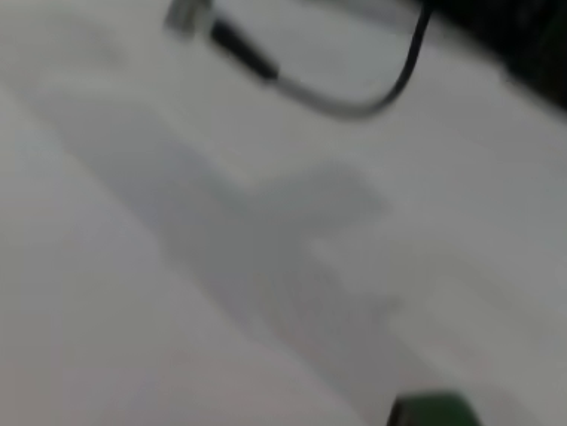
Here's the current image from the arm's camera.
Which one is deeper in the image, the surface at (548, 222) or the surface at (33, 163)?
the surface at (548, 222)
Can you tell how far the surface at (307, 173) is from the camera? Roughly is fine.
489 millimetres
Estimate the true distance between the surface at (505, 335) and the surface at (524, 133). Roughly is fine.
272 millimetres
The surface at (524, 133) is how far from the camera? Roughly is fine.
667 millimetres
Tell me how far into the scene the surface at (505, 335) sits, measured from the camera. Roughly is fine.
432 millimetres
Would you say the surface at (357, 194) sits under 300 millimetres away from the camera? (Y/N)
N
